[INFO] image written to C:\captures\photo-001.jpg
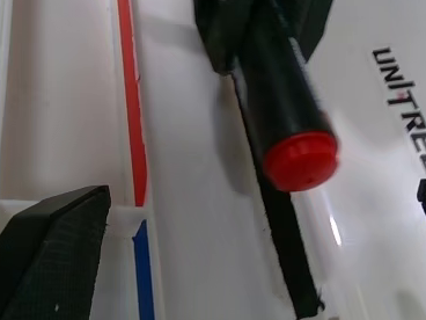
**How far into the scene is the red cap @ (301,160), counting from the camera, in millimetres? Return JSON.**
{"answer_mm": 97}

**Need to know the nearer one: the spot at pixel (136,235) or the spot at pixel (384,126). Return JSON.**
{"answer": "spot at pixel (136,235)"}

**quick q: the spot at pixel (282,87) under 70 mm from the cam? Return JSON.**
{"answer": false}

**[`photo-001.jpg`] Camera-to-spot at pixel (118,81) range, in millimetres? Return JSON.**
{"answer_mm": 158}

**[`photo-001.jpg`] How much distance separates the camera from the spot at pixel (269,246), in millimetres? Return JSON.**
{"answer_mm": 144}

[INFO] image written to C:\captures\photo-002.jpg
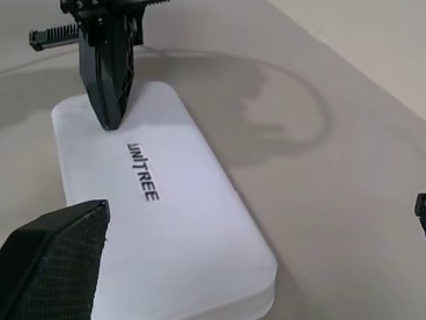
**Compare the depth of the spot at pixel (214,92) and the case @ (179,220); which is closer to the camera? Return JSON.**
{"answer": "case @ (179,220)"}

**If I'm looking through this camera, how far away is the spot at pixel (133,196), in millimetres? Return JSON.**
{"answer_mm": 235}

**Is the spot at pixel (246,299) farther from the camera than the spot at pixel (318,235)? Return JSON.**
{"answer": false}

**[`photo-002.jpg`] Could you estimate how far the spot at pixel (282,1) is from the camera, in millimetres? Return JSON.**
{"answer_mm": 510}

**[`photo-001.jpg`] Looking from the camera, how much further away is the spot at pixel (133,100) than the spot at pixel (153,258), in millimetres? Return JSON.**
{"answer_mm": 31}

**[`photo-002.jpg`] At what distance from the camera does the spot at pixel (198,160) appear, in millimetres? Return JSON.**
{"answer_mm": 258}

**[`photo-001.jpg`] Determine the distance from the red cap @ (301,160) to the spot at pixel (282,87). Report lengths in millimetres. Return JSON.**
{"answer_mm": 17}

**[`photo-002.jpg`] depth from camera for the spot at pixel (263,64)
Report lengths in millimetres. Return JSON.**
{"answer_mm": 394}

